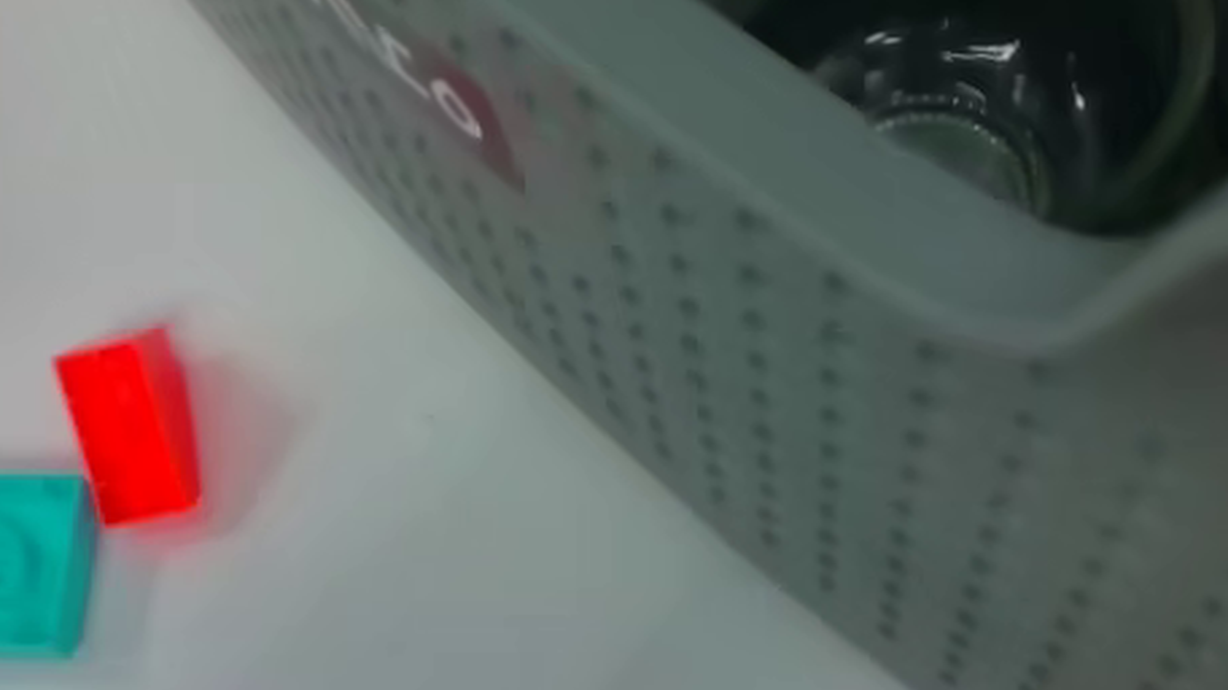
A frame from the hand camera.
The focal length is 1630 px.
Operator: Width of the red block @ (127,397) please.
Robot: I'd say 2.0 cm.
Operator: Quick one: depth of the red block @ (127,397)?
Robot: It's about 27.8 cm away.
